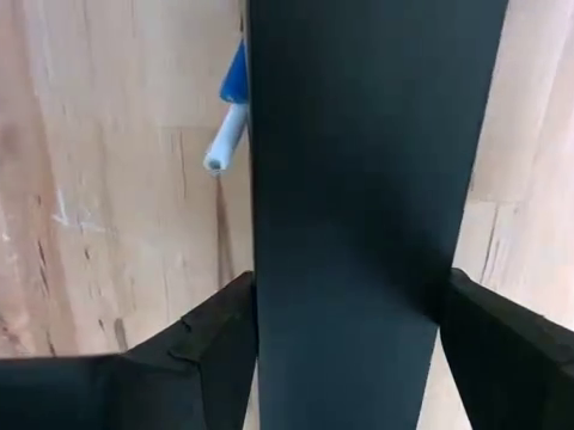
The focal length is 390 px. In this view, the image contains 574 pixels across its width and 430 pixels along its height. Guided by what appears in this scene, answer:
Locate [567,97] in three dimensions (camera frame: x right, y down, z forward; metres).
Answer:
(0.102, -0.043, 0.134)

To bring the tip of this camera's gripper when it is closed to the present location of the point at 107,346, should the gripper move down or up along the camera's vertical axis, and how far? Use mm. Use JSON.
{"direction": "down", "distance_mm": 29}

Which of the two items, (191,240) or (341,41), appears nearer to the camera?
(341,41)

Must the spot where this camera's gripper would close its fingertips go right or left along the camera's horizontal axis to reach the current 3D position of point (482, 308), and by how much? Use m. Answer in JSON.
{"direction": "right", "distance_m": 0.023}

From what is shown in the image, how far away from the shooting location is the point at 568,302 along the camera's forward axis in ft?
0.536

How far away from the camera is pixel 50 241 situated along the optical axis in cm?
12.8

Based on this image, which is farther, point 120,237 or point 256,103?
point 120,237

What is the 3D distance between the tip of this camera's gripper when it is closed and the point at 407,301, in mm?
21

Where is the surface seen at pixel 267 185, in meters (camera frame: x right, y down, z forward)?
(-0.004, -0.006, 0.081)

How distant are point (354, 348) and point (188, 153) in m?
0.077

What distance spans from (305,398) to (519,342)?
0.189ft

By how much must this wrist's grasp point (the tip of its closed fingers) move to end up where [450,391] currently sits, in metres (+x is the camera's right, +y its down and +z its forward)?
(0.058, 0.062, 0.063)

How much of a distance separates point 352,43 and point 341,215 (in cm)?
3.4

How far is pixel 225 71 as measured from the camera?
0.118m

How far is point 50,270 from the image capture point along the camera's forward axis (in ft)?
0.431

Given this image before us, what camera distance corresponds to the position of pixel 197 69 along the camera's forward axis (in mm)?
117

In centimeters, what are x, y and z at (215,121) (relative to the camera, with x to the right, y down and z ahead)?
(-2.2, -2.9, 12.3)

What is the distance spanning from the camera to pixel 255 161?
0.079 m

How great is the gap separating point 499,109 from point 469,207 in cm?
3.7

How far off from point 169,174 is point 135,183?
0.035 ft

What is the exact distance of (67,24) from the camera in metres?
0.110

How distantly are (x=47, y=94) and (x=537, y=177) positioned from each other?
0.554 ft

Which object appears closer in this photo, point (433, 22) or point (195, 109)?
point (433, 22)

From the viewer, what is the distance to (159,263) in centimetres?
13.5

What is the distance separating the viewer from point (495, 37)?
0.072 meters
